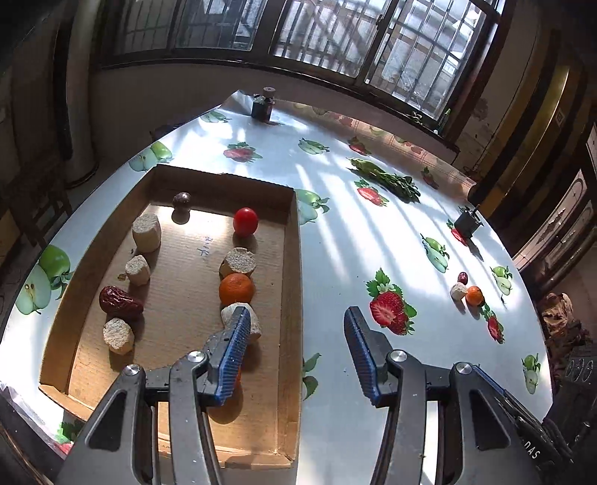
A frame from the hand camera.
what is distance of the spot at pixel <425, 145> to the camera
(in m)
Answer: 1.14 m
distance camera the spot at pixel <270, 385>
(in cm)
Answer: 16 cm
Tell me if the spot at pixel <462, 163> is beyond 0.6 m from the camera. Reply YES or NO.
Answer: YES
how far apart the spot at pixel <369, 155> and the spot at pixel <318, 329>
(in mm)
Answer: 552 mm
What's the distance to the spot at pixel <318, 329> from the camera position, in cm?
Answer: 21 cm
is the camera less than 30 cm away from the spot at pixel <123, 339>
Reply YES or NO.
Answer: YES
